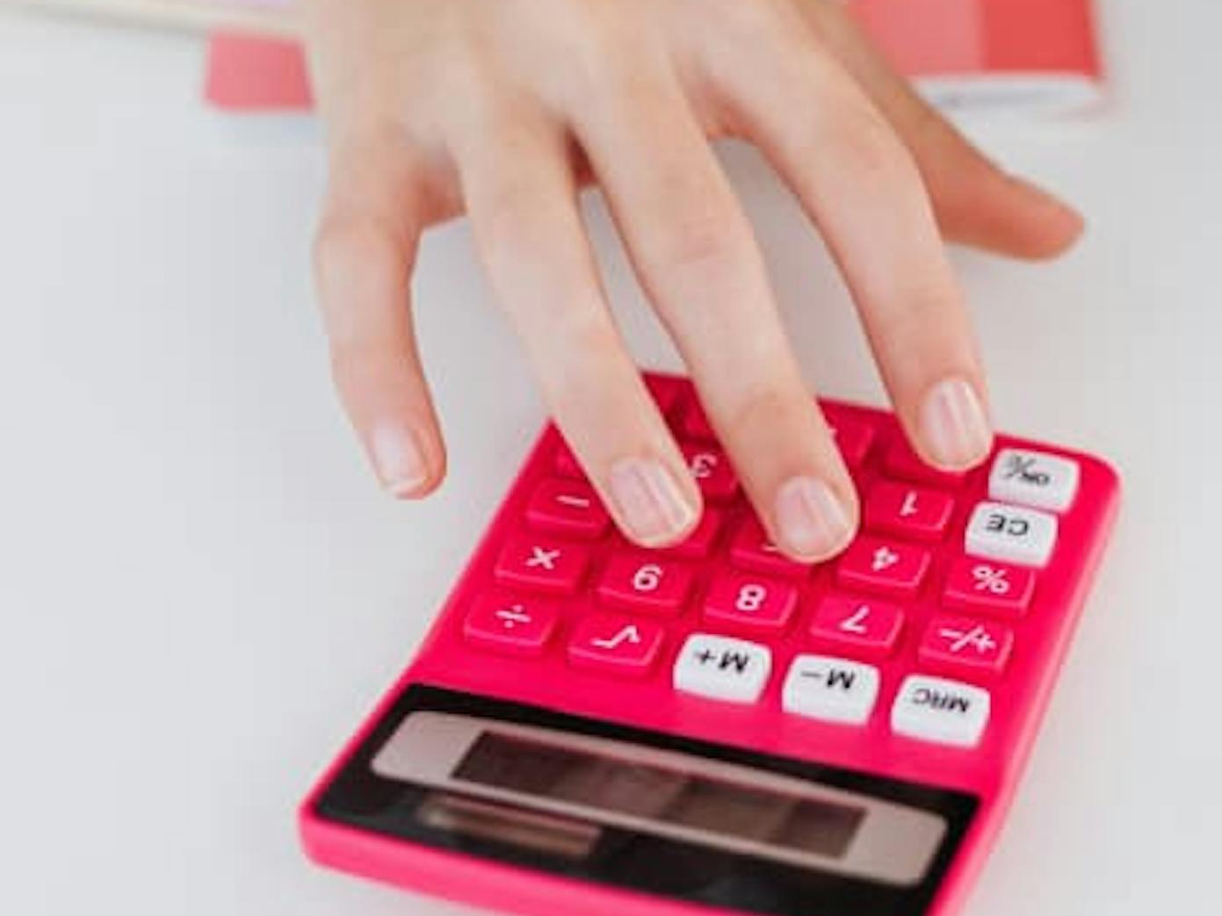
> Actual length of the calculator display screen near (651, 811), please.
0.079 m
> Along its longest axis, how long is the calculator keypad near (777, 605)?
0.077 m
